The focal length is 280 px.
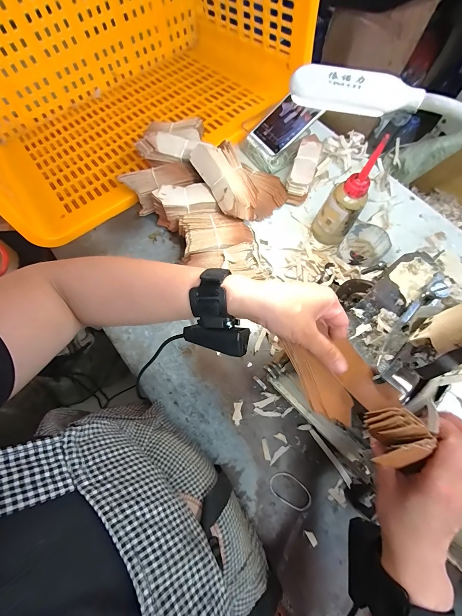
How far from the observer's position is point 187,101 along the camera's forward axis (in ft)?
2.101

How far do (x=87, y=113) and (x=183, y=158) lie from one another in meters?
0.370

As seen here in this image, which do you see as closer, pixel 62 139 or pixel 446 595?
pixel 446 595

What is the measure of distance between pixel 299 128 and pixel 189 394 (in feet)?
1.683

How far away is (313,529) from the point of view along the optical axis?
1.188 feet

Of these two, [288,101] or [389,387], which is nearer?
[389,387]

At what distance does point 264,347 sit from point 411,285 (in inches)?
8.47

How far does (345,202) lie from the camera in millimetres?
440

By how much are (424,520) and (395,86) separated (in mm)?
324

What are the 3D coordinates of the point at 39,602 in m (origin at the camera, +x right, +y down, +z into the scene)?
(-0.096, 0.148, 0.124)

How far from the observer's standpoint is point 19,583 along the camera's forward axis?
0.125 meters

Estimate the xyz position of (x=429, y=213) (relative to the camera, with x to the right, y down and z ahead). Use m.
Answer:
(0.368, -0.171, 0.544)

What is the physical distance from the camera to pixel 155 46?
0.701m

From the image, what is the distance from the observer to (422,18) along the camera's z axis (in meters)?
1.094

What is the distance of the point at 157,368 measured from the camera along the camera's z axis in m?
0.435

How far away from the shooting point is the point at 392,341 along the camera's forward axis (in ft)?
0.998

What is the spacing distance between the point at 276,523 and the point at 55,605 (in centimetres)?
32.0

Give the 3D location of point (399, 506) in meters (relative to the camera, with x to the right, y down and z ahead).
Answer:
(0.142, 0.171, 0.229)

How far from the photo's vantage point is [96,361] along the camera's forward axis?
1016 mm

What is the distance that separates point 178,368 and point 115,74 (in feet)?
2.388

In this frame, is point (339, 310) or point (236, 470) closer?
point (339, 310)

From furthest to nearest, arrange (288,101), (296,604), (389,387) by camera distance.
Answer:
1. (288,101)
2. (296,604)
3. (389,387)

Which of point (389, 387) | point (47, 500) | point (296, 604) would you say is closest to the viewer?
point (47, 500)
